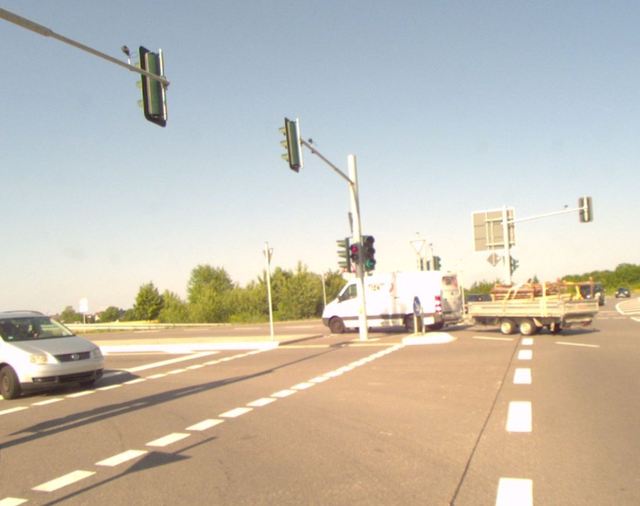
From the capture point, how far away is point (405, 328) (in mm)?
20175

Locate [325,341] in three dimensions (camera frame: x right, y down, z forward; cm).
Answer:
(23, 318, 1884)

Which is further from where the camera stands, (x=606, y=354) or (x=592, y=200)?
(x=592, y=200)

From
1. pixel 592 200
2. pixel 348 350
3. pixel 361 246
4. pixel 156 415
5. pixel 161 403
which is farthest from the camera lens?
pixel 592 200

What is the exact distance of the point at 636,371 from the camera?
9435mm

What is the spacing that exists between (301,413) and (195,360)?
334 inches

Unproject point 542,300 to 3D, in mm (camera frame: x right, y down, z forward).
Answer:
(6873, 1484, 16139)

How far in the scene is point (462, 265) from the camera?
30.9 m

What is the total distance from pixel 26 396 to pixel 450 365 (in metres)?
8.65

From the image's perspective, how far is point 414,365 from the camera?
11667mm

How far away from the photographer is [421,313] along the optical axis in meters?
16.6

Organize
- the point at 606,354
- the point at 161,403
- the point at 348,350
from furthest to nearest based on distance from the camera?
the point at 348,350
the point at 606,354
the point at 161,403

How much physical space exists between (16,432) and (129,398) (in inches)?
93.8

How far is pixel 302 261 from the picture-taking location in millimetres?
48496

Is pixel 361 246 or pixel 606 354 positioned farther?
pixel 361 246

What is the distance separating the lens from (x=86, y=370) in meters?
10.3

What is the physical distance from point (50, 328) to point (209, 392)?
4.08 meters

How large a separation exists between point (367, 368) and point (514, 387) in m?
3.77

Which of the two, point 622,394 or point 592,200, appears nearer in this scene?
point 622,394

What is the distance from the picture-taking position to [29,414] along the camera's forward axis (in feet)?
29.2

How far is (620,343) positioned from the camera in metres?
13.7

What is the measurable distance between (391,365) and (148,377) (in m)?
5.68

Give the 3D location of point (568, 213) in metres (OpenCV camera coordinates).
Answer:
(13.18, -2.04, 28.10)
